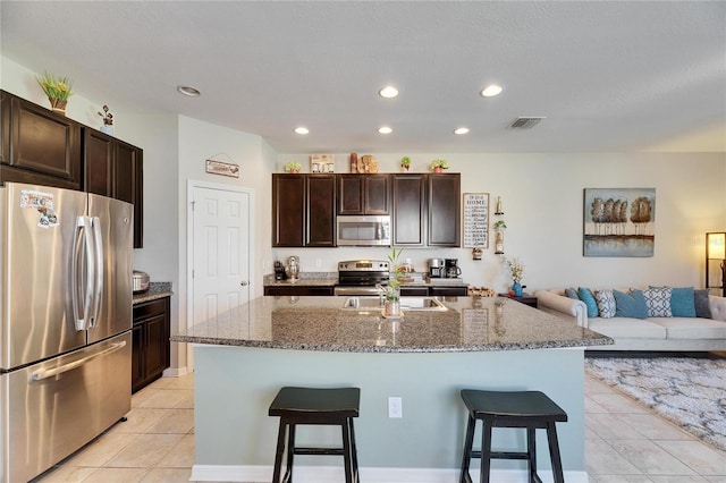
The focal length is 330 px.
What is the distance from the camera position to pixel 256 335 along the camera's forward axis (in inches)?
66.8

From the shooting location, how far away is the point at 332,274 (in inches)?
190

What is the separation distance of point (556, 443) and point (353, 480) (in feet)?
3.17

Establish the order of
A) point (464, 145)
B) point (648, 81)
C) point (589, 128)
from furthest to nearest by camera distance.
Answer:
point (464, 145), point (589, 128), point (648, 81)

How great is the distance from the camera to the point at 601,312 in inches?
161

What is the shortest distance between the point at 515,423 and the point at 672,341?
370cm

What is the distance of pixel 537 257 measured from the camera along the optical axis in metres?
4.79

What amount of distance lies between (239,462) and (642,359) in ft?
14.4

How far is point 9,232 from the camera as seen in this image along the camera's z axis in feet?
5.68

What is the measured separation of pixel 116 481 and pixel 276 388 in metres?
1.09

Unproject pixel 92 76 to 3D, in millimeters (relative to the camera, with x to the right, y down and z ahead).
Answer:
(-2126, -1297, 2600)

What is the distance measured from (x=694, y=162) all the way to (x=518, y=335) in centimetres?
520

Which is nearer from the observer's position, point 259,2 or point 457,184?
point 259,2

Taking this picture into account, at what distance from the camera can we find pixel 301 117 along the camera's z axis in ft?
11.1

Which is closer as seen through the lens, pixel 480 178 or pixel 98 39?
pixel 98 39

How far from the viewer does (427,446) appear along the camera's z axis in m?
1.87

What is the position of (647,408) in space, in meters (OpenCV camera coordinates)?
(2.36, 1.39, 2.74)

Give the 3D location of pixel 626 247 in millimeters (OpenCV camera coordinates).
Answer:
(3759, 89, 4715)

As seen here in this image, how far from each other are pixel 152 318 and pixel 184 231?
0.89 metres

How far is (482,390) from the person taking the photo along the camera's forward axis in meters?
1.79

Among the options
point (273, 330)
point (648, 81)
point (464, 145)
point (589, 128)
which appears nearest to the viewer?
point (273, 330)

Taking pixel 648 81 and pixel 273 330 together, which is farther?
pixel 648 81

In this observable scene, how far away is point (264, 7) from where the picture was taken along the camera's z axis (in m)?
1.83
